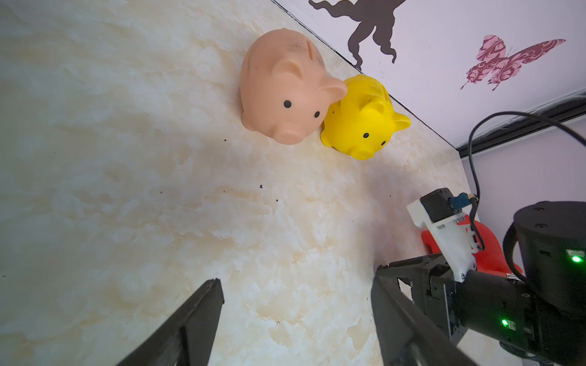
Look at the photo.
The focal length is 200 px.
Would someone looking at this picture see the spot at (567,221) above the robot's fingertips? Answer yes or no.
Yes.
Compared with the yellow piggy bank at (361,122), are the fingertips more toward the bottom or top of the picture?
The fingertips are closer to the bottom edge than the yellow piggy bank at (361,122).
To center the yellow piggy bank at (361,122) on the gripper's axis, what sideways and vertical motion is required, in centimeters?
It's 8.8 cm right and 2.4 cm up in the gripper's frame.
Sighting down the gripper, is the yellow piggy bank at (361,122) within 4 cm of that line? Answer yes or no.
no
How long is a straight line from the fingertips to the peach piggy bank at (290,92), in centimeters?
About 16.1 cm.
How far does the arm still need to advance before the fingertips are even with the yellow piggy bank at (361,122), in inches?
It's 8.2 in.
